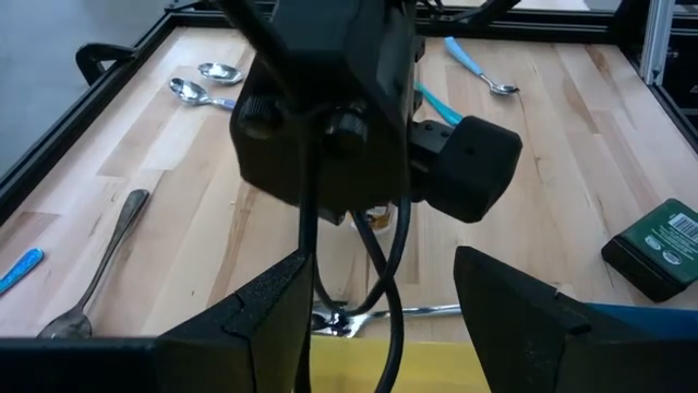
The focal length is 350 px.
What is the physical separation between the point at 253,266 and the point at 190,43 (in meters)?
0.432

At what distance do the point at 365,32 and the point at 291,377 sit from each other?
0.091 m

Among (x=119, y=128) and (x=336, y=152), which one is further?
(x=119, y=128)

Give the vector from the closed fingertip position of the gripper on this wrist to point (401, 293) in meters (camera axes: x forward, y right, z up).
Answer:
(0.186, 0.031, -0.059)

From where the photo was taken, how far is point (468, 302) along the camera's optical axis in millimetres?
96

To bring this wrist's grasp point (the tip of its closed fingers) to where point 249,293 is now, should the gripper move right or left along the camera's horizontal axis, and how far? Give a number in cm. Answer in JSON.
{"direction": "left", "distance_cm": 3.2}

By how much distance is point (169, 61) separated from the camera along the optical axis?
1.725 ft

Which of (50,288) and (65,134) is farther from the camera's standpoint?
(65,134)

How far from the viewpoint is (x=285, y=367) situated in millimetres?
79

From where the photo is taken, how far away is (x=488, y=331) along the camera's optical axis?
85mm

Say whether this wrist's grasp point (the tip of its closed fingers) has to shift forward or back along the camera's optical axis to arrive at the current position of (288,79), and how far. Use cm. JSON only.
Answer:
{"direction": "back", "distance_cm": 1.8}

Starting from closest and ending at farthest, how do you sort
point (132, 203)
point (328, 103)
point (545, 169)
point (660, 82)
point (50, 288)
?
point (328, 103) → point (50, 288) → point (132, 203) → point (545, 169) → point (660, 82)

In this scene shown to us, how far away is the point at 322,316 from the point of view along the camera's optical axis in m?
0.262

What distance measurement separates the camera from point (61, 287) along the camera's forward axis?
0.991ft

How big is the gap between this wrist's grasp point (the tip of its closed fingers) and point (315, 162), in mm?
39

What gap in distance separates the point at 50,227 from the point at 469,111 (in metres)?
0.476

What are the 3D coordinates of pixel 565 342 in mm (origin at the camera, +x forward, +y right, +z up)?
(58, 36, -24)

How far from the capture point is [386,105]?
10.1 cm

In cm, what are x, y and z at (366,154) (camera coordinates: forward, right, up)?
(11.5, 0.5, 1.5)

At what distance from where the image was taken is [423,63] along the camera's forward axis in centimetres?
51.5

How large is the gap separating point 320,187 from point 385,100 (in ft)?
0.139

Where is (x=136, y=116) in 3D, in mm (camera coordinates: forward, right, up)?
(447, -274, 107)

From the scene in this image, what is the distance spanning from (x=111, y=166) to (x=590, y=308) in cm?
45.6

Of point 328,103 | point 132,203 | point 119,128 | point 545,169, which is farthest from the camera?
point 119,128

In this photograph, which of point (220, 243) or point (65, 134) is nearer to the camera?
point (220, 243)

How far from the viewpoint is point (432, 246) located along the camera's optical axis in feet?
1.068

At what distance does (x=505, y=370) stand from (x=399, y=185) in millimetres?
71
